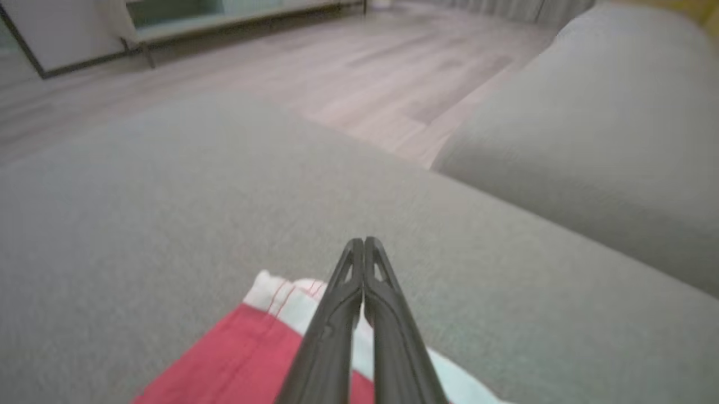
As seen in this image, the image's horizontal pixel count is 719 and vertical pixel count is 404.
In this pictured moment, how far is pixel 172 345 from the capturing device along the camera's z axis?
0.498ft

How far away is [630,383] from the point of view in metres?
0.141

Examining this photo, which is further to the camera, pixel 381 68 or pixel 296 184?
pixel 381 68

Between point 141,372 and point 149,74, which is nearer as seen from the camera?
point 141,372

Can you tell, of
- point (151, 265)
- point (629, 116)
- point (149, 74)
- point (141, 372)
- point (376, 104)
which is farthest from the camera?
point (149, 74)

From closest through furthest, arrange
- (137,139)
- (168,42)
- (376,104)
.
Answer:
(137,139), (376,104), (168,42)

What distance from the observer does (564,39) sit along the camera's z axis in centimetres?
82.9

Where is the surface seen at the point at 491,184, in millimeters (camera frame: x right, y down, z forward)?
(196, -59, 412)

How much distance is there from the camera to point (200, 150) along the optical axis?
0.294 metres

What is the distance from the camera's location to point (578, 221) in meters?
0.360

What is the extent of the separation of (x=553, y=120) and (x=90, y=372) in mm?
564

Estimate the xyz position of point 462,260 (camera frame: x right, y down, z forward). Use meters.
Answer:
(0.074, 0.026, 0.198)

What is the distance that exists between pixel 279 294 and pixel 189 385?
45 millimetres

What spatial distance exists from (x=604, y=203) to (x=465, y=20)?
9.867ft

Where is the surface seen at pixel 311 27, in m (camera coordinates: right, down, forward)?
(-0.385, -1.580, 2.183)

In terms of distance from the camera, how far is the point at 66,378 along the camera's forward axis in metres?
0.140

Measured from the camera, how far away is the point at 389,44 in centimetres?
190.2

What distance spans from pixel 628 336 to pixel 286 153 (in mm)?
312

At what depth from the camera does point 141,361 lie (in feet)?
0.480

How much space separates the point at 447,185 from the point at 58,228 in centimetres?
33.6

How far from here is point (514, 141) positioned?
399 millimetres

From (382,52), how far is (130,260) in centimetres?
197.2
